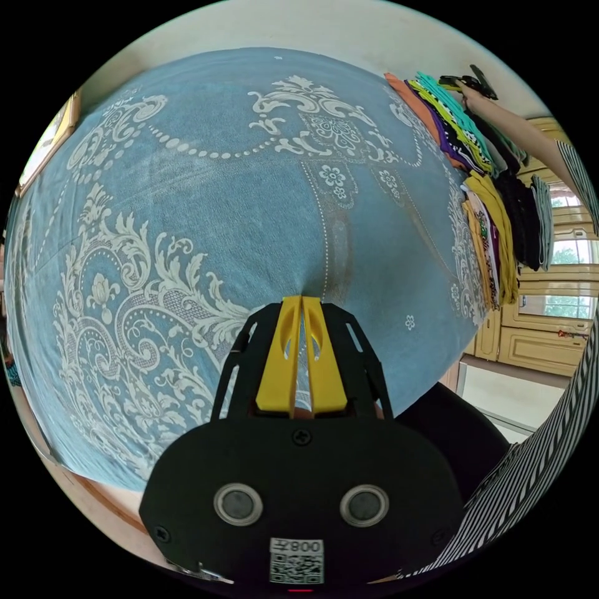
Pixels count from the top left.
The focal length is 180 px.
Operator: From this vantage point, how far off is the surface at (322, 211)?
Robot: About 28.4 cm.
Operator: Need depth of the blue bedspread located at (219, 206) from the camera.
Robot: About 23.1 cm.
Operator: i need the depth for the surface at (257, 228)
Robot: About 25.2 cm.
Operator: When you look at this photo, can you tell me which of the two, the surface at (341, 293) or the surface at (238, 277), is positioned farther away from the camera that took it?
Robot: The surface at (341, 293).
Operator: Along the viewing direction, how far away is the surface at (412, 339)?
Robot: About 36.0 cm.
Operator: Tell me the distance from the camera to the surface at (324, 231).
Robot: About 28.5 cm.
